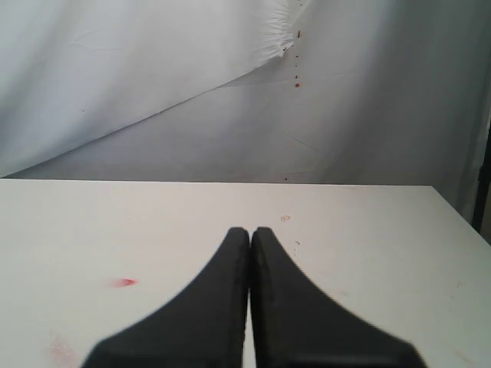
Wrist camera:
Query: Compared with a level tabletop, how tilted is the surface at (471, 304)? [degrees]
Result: 0°.
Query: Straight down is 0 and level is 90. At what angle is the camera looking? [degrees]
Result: 65°.
